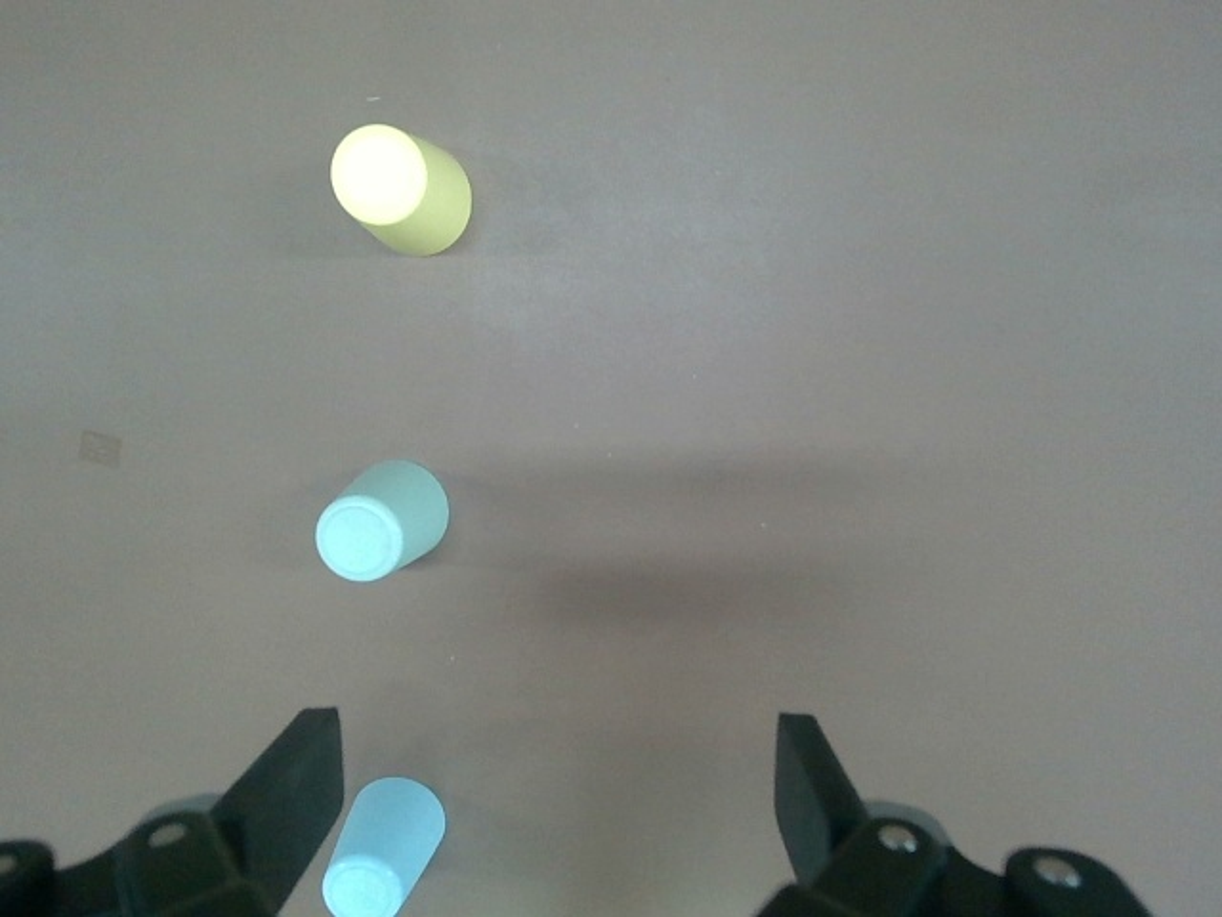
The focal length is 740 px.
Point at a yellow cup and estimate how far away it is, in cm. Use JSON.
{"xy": [396, 182], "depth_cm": 42.8}
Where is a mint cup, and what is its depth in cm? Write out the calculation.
Position in the image: (388, 516)
Edges: (350, 488), (416, 558)
Apparent span = √((416 - 350)² + (558 - 488)²) = 96 px
True span ≈ 6.5 cm
Distance from the camera = focal length · true span / apparent span = 740 · 6.5 / 96 = 50.1 cm
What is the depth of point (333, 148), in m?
0.508
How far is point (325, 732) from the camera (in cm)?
14.3
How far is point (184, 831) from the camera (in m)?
0.107
